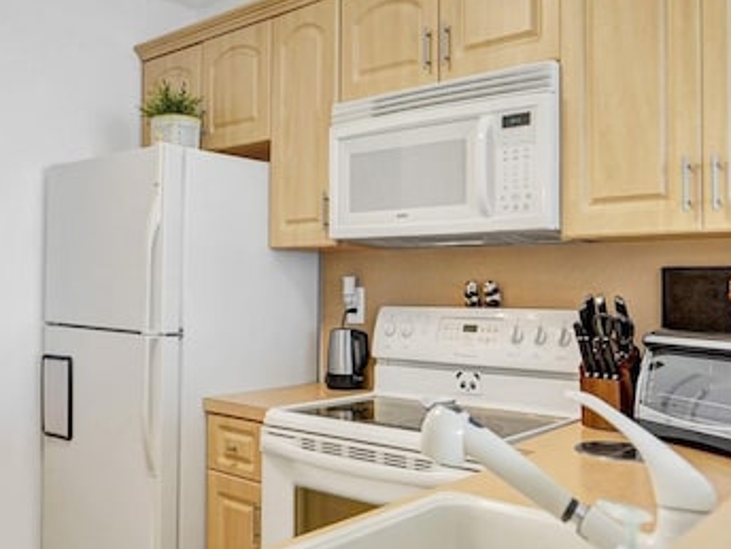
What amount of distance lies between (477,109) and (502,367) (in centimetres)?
82

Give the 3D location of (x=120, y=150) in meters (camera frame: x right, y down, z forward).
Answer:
(-1.06, -0.53, 3.20)

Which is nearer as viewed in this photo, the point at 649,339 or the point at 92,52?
the point at 649,339

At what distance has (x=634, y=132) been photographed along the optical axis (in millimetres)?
2114

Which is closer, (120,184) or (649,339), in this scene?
(649,339)

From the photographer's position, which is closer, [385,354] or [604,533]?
[604,533]

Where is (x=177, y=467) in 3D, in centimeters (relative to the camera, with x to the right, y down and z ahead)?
(-62, 63, 246)

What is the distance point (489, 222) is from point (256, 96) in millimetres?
1098

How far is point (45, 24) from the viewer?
2.92m

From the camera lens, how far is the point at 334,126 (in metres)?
2.64

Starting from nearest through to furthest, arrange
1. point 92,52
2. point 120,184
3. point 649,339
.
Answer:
point 649,339, point 120,184, point 92,52

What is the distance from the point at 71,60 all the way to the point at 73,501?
1.73m

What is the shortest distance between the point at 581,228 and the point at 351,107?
2.84 ft

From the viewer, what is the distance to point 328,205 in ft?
8.79

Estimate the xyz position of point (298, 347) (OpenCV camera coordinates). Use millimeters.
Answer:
(-267, 286, 2981)

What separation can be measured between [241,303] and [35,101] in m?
1.16

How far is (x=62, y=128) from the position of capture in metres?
2.97

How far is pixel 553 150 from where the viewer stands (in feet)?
7.27

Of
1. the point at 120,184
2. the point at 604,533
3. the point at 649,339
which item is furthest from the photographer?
the point at 120,184

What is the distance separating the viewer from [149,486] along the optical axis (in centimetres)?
243

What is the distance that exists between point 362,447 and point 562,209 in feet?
2.84

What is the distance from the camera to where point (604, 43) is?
2.16 meters

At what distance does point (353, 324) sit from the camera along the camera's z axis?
3010mm
